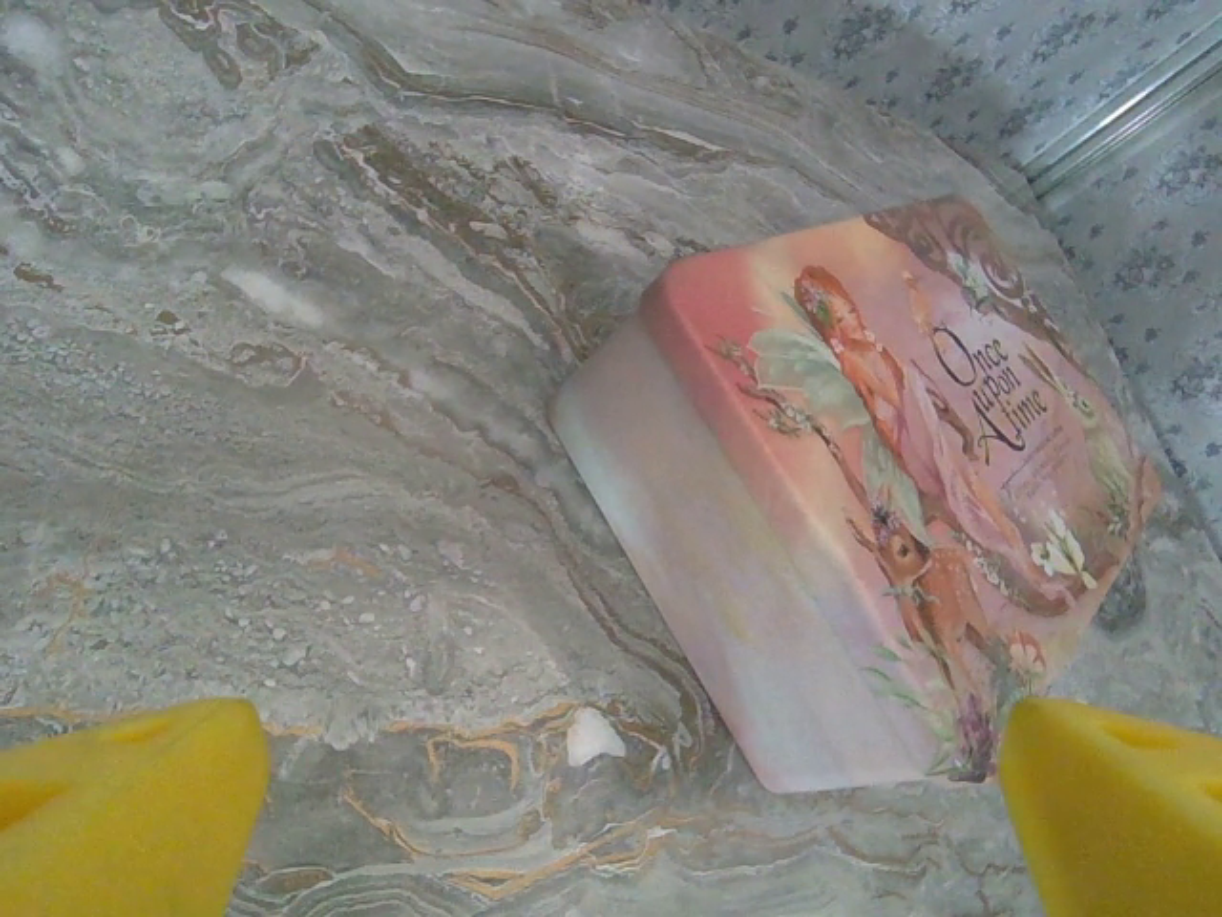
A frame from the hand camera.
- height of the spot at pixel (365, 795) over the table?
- Relative to the table, the height of the spot at pixel (365, 795) is 0.0cm.
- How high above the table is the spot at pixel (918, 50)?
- Relative to the table, the height of the spot at pixel (918, 50) is 4.0cm.
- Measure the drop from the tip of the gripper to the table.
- The tool tip's height over the table is 14.2cm.
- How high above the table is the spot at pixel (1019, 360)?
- The spot at pixel (1019, 360) is 8.5cm above the table.
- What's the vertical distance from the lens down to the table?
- The lens's height over the table is 22.6cm.
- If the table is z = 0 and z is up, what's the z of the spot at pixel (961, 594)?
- The spot at pixel (961, 594) is 8.5cm above the table.
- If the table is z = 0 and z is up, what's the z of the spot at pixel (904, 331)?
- Measured up from the table, the spot at pixel (904, 331) is at 8.5cm.
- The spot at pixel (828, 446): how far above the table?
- Measured up from the table, the spot at pixel (828, 446) is at 8.7cm.
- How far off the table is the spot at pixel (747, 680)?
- Relative to the table, the height of the spot at pixel (747, 680) is 2.4cm.
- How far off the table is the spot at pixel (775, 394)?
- Relative to the table, the height of the spot at pixel (775, 394) is 8.6cm.
